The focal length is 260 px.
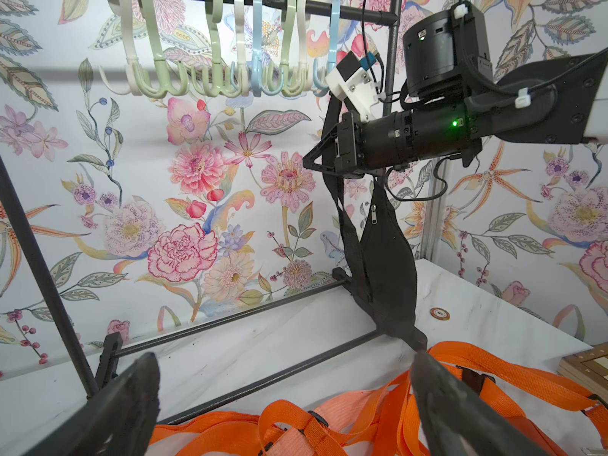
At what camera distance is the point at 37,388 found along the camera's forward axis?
0.437 meters

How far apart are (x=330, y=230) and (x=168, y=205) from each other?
426mm

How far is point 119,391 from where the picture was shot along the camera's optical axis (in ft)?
0.237

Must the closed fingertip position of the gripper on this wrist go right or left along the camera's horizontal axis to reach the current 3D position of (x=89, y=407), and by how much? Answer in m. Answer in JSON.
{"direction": "left", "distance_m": 0.051}

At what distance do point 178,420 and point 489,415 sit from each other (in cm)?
46.4

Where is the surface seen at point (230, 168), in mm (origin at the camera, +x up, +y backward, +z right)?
(128, -572, -170)

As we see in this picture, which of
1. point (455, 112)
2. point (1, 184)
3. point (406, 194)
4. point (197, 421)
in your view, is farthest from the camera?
point (406, 194)

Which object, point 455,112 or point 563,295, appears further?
point 563,295

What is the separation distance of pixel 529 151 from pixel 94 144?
927 millimetres

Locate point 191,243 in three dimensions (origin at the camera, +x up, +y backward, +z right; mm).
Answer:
(-33, -579, -263)

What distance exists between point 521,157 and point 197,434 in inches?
33.30

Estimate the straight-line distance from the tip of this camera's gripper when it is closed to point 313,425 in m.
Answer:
0.285

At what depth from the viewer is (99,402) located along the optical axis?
6.7 cm

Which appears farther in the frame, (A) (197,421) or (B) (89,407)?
(A) (197,421)

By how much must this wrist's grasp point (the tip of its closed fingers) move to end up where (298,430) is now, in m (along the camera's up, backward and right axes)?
(-0.188, -0.228, -0.001)

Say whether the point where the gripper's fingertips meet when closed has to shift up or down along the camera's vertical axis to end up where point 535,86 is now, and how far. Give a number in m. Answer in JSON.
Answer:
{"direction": "up", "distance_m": 0.149}

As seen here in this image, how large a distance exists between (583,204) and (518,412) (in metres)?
0.450

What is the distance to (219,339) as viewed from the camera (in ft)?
1.794

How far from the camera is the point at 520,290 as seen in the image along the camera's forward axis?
68.6 centimetres

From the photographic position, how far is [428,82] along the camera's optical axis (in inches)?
10.09

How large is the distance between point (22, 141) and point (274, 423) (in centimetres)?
58.3

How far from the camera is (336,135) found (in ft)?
1.092

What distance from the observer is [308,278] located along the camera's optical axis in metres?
0.755

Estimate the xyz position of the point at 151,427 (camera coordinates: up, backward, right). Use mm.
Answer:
(-67, -89, -55)

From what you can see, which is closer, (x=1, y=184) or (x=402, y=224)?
(x=1, y=184)

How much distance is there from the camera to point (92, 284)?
0.510 meters

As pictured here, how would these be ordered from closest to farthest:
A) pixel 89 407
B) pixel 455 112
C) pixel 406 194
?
pixel 89 407 → pixel 455 112 → pixel 406 194
